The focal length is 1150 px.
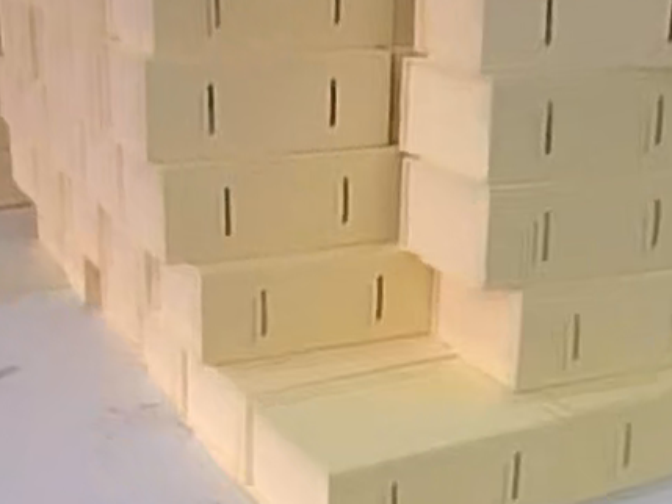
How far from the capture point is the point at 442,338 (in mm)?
725

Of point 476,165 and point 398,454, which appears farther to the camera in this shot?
point 476,165

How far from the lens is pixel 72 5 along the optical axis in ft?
2.801

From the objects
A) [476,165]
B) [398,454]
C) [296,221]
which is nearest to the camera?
[398,454]

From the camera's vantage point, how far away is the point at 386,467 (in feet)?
1.949

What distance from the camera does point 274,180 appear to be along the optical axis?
0.729m

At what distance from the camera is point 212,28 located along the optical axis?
2.265 ft

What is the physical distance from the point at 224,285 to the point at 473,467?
0.631 ft

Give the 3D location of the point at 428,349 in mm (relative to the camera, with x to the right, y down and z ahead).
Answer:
(59, 63, 734)

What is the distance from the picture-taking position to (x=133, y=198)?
2.417 ft

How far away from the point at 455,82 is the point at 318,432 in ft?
0.721

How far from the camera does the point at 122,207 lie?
30.08 inches

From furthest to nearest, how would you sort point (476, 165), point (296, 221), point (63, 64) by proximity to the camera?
point (63, 64)
point (296, 221)
point (476, 165)

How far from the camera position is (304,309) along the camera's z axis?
72.2cm

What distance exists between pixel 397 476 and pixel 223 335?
16.9 cm

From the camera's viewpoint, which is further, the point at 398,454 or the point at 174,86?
the point at 174,86

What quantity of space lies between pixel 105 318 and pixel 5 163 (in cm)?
35.4

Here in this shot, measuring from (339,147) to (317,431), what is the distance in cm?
19.9

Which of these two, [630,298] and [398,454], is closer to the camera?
[398,454]

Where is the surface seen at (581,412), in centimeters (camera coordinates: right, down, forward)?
(14.1, 9.2, 65.7)

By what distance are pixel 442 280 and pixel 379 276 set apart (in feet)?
0.151

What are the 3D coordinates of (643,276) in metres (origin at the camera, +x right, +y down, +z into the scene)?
(0.189, 0.015, 0.712)

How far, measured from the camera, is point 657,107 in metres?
0.697
